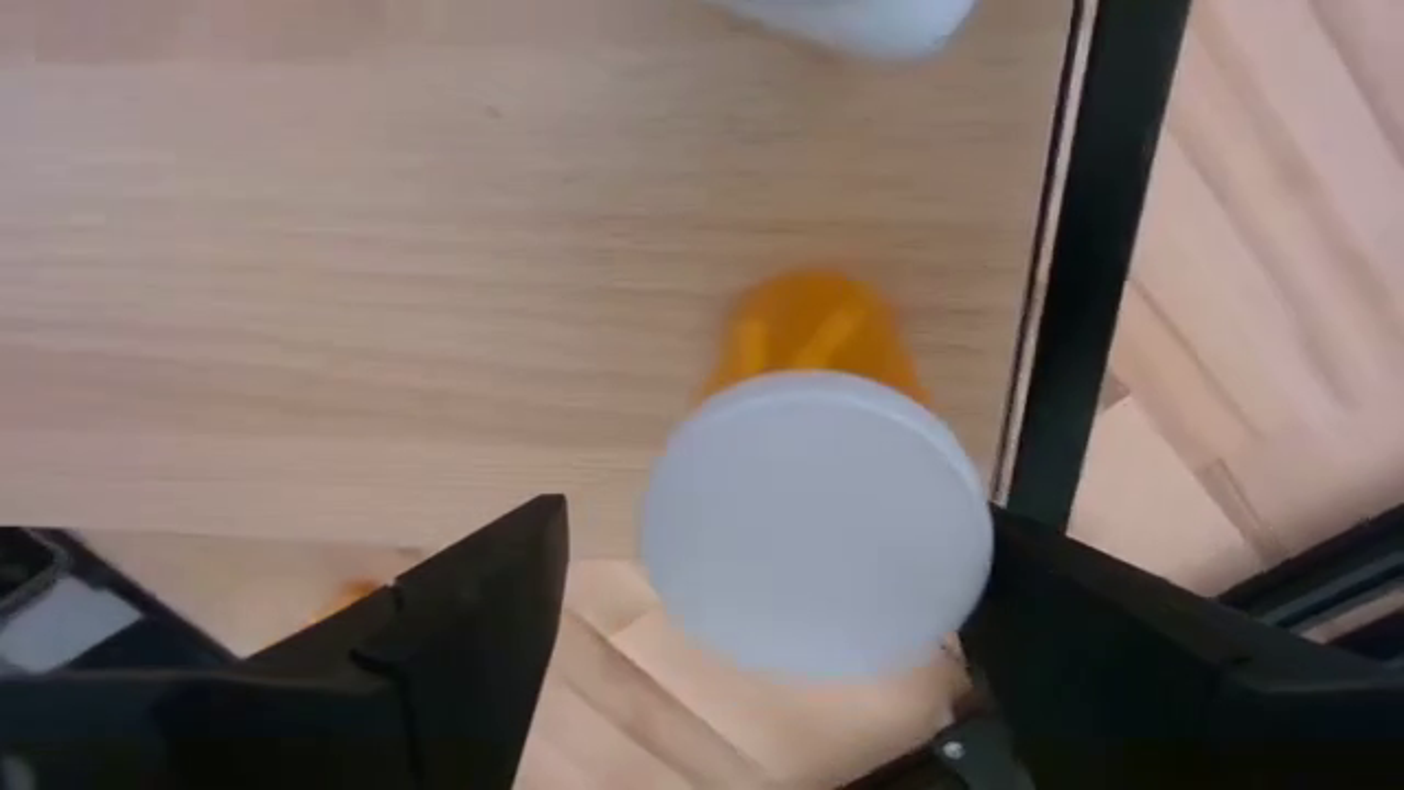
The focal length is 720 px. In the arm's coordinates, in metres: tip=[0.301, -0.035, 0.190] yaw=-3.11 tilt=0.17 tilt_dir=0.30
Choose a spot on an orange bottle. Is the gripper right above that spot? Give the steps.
Orange bottle: pixel (817, 516)
Going straight down, the gripper lands at: (765, 519)
Gap right in the image ≈ 0.007 m
Gap up in the image ≈ 0.013 m
Image right, in the arm's axes = (cos(yaw), sin(yaw)) = (cos(-3.11), sin(-3.11)) = (-1.000, -0.032)
Image up, in the arm's axes = (-sin(yaw), cos(yaw)) = (0.032, -1.000)
Move = gap right × image right + gap up × image up = 0.007 × (-1.000, -0.032) + 0.013 × (0.032, -1.000) = (-0.007, -0.013) m
Goal = tip + move = (0.301, -0.035) + (-0.007, -0.013) = (0.294, -0.048) m
Length of the move = √((-0.007)² + (-0.013)²) = 0.015 m
Lined up (within 0.02 m)? 0.015 < 0.02, so yes
